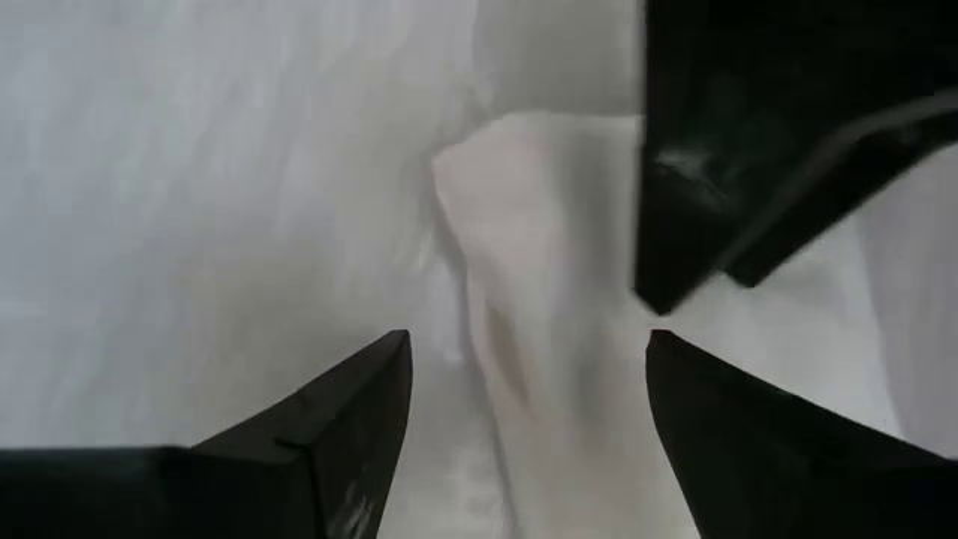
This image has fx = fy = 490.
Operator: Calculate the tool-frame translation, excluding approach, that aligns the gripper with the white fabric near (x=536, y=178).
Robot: Right: 0.6 centimeters / up: 2.9 centimeters.
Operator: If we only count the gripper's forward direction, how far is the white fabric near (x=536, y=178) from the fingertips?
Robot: 5.7 centimeters.
